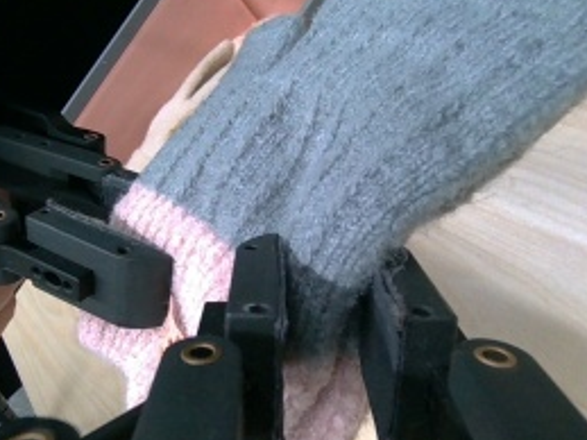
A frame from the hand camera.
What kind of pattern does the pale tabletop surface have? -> Light wood grain
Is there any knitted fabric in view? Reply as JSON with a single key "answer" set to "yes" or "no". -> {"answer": "yes"}
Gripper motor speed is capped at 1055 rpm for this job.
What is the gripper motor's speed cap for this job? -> 1055 rpm
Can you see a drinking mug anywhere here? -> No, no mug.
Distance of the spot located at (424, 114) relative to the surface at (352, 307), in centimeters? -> Estimated: 3.8 cm.
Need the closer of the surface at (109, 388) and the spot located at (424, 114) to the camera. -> The spot located at (424, 114).
